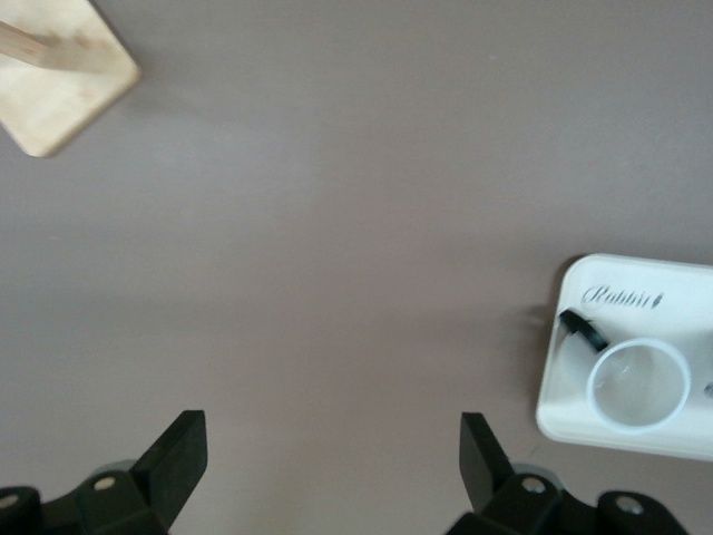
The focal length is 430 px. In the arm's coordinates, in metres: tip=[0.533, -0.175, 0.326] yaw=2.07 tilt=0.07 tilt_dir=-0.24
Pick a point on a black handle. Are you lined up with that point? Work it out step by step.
Black handle: pixel (575, 323)
Going straight down, the gripper lands at: (364, 285)
Offset right in the image ≈ 0.215 m
Offset up in the image ≈ -0.033 m
Image right, in the arm's axes = (cos(yaw), sin(yaw)) = (cos(2.07), sin(2.07)) = (-0.479, 0.878)
Image up, in the arm's axes = (-sin(yaw), cos(yaw)) = (-0.878, -0.479)
Move = offset right × image right + offset up × image up = 0.215 × (-0.479, 0.878) + (-0.033) × (-0.878, -0.479) = (-0.074, 0.205) m
Target = tip + move = (0.533, -0.175) + (-0.074, 0.205) = (0.459, 0.030) m
Length of the move = √((-0.074)² + 0.205²) = 0.218 m
Lined up (within 0.02 m)? 0.218 ≥ 0.02, so no
